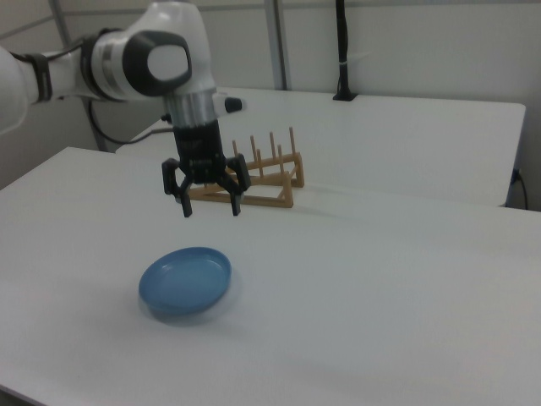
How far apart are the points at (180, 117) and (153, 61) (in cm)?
11.5
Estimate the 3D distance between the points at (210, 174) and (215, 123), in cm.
8.5
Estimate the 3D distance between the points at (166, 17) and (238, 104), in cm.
17.6
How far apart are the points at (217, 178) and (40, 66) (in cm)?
30.8
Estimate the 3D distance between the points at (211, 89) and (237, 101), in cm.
5.1
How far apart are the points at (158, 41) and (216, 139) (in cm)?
18.8
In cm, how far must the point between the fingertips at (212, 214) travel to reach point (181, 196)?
6.2
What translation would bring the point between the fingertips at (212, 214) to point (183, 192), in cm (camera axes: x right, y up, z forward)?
-4.8, 3.8, -1.6
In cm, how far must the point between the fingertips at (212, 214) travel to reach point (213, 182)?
6.6
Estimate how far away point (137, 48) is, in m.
0.690
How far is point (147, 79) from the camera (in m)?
0.702
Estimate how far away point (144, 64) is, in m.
0.694
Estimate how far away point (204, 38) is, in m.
0.787
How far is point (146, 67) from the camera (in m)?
0.695
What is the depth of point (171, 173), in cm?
88.0
